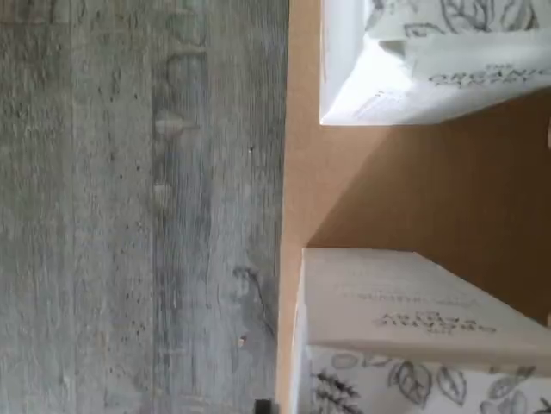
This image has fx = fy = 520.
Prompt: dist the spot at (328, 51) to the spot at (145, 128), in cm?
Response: approx. 19.2 cm

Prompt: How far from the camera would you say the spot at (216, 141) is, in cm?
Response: approx. 36.2 cm

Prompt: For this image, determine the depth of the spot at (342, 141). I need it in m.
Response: approx. 0.292 m

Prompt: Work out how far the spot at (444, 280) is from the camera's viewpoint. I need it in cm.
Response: approx. 20.2 cm

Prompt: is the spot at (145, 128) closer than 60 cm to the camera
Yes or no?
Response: yes

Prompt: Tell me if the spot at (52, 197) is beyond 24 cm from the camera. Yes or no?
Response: yes

